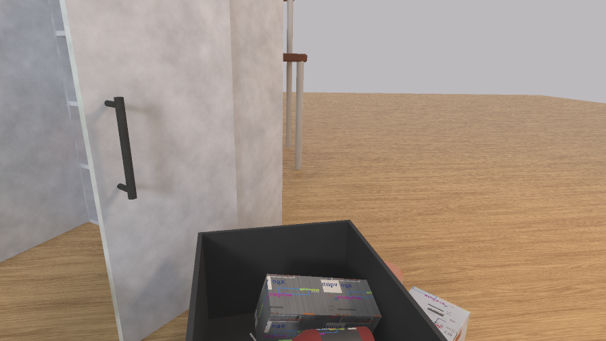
farther one between the box @ <312, 306> and the surface at <460, 300>:
The surface at <460, 300>.
camera-to-surface at <158, 232> distance:
21.2 inches.
the box @ <312, 306> distance from the surface at <158, 232>:
10.5 inches.
the surface at <400, 258> depth value:
31.6 inches.
Euclidean distance the surface at <460, 300> to the surface at <389, 339>:
11.0 inches.
